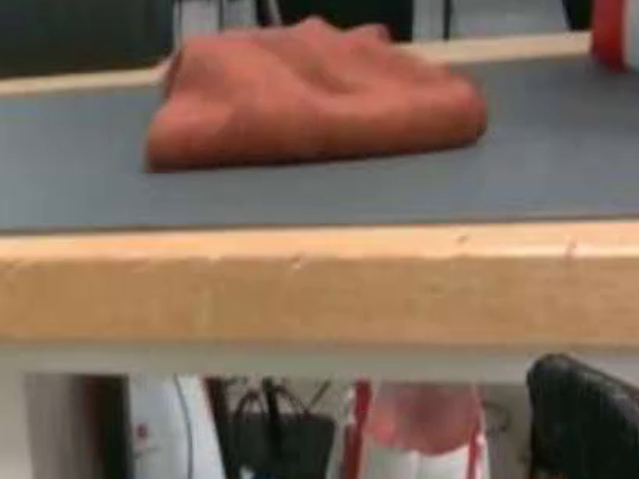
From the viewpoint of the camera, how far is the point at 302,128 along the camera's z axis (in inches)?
12.57

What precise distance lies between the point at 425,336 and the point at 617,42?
371 mm

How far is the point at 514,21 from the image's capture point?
278.6cm

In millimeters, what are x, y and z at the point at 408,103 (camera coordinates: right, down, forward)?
(34, -41, 333)

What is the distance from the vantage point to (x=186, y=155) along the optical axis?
1.027ft

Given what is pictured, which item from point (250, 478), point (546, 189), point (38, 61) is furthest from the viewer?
point (250, 478)

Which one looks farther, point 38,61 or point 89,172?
point 38,61

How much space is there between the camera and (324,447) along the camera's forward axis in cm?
154.7

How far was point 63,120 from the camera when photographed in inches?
18.35

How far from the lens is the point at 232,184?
0.294 m

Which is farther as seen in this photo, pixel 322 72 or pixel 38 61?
pixel 38 61

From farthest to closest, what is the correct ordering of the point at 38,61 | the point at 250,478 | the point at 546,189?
the point at 250,478
the point at 38,61
the point at 546,189

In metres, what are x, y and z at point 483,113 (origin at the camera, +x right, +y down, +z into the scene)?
(0.064, -0.038, 0.341)

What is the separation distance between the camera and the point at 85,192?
28.7 cm

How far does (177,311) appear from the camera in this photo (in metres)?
0.231

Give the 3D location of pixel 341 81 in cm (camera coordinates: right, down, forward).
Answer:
(0.8, -5.2, 35.8)

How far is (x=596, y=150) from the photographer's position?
0.331 meters

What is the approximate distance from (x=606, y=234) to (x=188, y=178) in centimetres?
14.6

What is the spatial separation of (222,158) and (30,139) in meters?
0.140

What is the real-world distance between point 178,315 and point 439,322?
0.251 feet

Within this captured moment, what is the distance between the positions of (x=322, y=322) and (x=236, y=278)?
27mm

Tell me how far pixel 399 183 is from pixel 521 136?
0.095m
